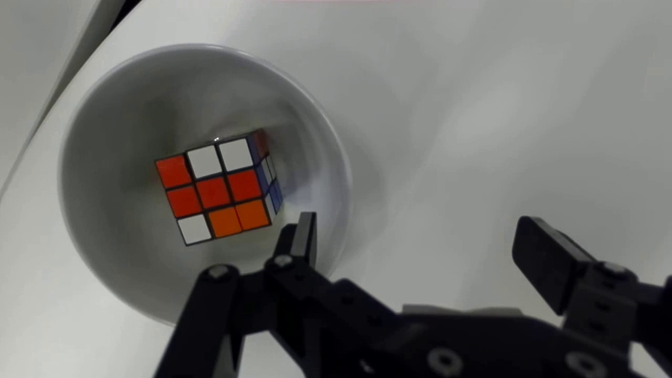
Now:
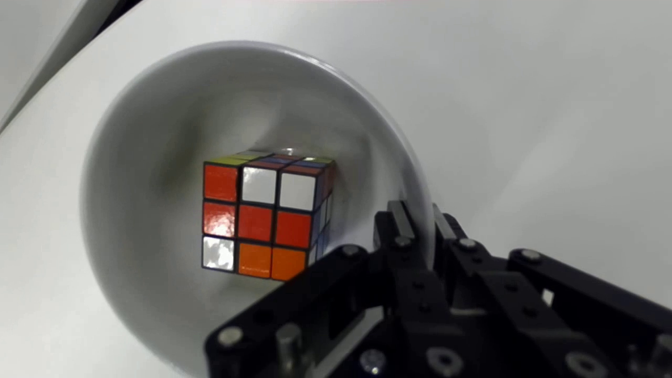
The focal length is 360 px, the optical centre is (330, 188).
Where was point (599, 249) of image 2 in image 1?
[583, 176]
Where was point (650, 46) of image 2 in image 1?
out of view
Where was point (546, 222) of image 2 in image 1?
[533, 156]
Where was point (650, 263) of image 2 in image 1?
[630, 184]
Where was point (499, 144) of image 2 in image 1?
[484, 89]
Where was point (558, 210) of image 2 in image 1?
[543, 144]
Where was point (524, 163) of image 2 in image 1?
[509, 104]
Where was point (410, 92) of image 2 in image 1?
[400, 50]
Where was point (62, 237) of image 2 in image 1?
hidden
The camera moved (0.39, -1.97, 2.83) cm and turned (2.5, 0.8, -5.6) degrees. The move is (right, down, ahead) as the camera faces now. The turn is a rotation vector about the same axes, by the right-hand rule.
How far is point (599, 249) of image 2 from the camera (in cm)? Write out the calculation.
In image 1: (583, 176)
Lens distortion: small
Corrected for the turn = (583, 176) rotated by (-2.5, -0.8, 5.6) degrees = (575, 216)
Disparity in y = 216 - 249 = -33 px
Pixels from centre = 216 - 188 = 28 px
Depth = (focal length * move down - pixels from centre * move ahead) / disparity = (360 * (-1.97) - 28 * 2.83) / (-33) = (-709.2 - 79.24) / (-33) = -788.44 / (-33) = 23.9 cm
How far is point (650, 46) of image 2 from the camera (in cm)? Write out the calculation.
In image 1: out of view, so can't triangulate
Depth: about 21.2 cm
